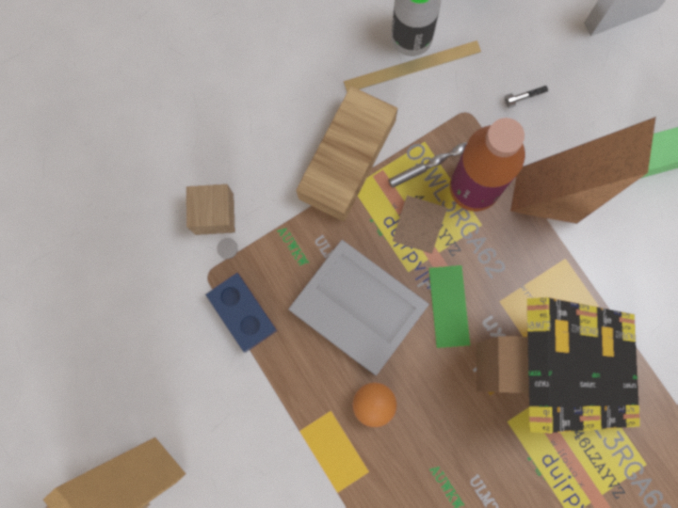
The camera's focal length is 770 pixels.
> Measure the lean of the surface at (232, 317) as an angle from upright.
around 90°
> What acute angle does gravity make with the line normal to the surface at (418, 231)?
around 20°
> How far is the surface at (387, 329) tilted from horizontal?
around 0°
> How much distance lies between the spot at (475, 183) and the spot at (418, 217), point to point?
around 97 millimeters
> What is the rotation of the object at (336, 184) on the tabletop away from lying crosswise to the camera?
around 63°
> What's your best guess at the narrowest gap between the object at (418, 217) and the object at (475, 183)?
around 14 millimeters
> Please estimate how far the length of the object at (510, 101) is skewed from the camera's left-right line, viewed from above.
around 19°
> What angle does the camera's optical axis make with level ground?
around 80°
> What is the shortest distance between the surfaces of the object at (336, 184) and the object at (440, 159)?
around 21 millimeters
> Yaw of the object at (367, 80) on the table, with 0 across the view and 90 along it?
around 17°
